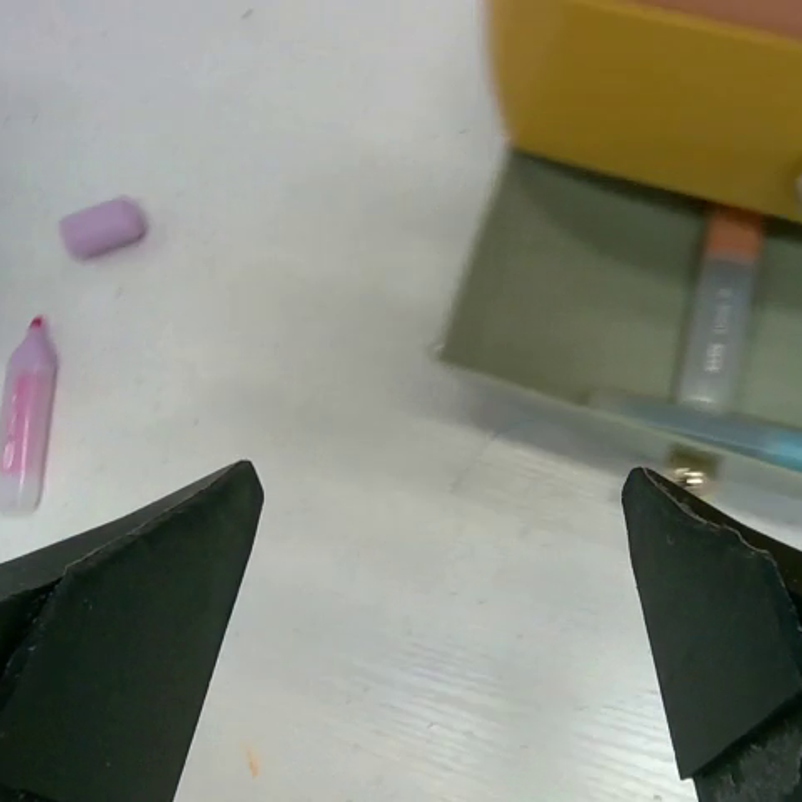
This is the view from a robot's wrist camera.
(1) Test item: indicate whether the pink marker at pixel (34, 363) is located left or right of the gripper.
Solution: left
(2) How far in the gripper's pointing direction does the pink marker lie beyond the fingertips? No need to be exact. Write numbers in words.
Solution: sixteen centimetres
